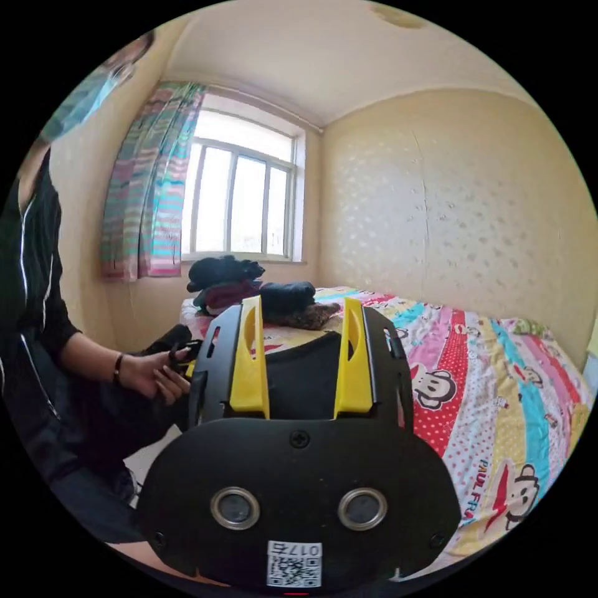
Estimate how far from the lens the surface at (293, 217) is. 2.057 m
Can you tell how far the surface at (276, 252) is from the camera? 2.111 m
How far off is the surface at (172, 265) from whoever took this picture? 1.148 m
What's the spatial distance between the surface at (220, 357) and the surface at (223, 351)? 0.003 m
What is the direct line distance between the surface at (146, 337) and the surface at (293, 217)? 2.050 m
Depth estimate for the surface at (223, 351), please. 0.078 m
